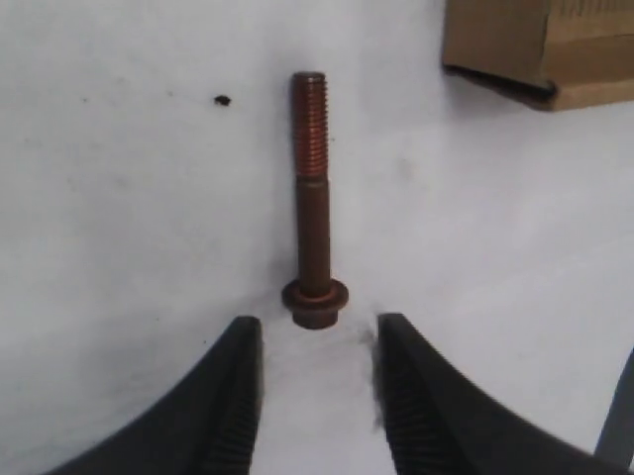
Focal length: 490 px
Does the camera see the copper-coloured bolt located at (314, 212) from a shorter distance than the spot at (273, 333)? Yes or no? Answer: yes
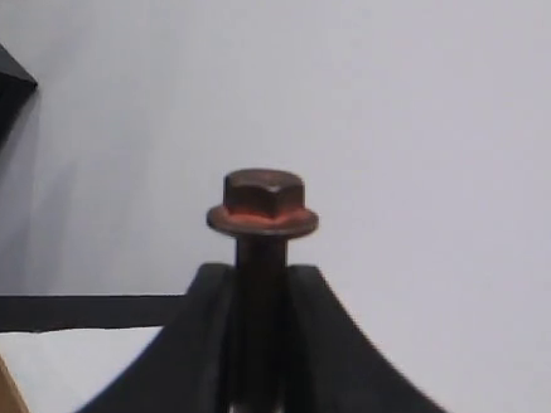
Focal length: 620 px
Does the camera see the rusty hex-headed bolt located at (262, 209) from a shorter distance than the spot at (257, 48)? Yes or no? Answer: yes
